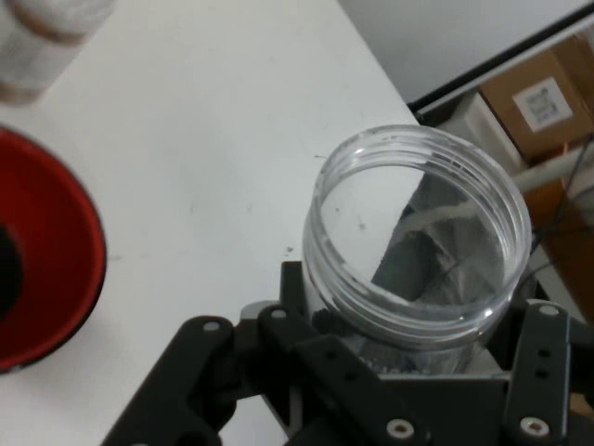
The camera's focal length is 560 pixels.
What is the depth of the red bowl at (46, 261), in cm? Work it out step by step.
Physical span ≈ 12.5 cm
Edges: (53, 156), (53, 351)
Span in the image = 351 - 156 = 195 px
Distance = focal length · physical span / span in the image = 560 · 12.5 / 195 = 35.9 cm
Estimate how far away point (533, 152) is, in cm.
137.1
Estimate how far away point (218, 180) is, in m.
0.540
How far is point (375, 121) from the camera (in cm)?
78.1
